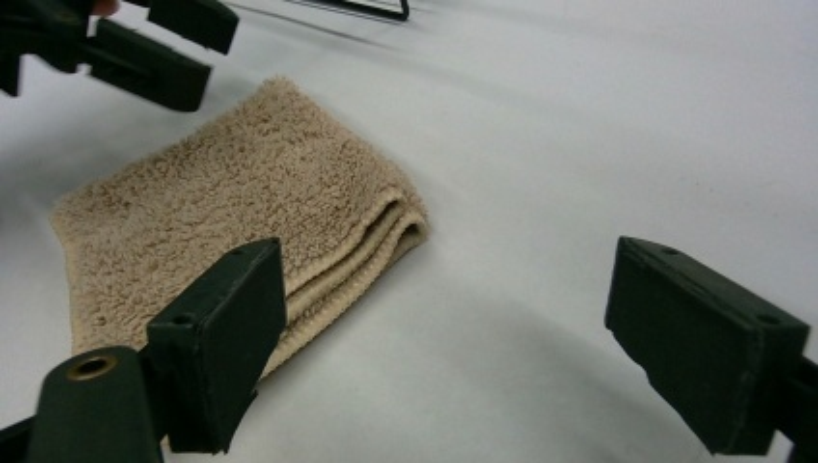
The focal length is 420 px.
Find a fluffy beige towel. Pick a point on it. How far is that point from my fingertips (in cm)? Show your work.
Where the fingertips would meet: at (441, 255), depth ≈ 11.2 cm
Fluffy beige towel: at (274, 174), depth ≈ 18.1 cm
Ahead = object depth − fingertip depth = 18.1 − 11.2 = 6.9 cm
Right of the fingertips ≈ -6.7 cm
Down from the fingertips ≈ -3.1 cm
Distance = √(ahead² + right² + down²) = √(6.9² + (-6.7)² + (-3.1)²) = 10.1 cm
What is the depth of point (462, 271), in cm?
15.1
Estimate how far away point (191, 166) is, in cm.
19.5
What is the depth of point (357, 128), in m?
0.210
